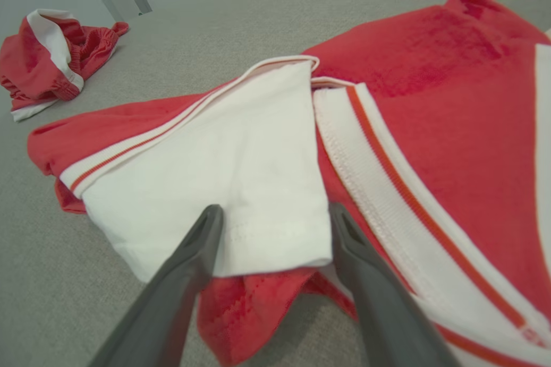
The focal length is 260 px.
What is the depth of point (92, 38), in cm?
33.7
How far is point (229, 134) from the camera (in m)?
0.128
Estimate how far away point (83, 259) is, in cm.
16.7
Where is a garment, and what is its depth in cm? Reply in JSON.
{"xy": [58, 51], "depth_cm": 28.4}
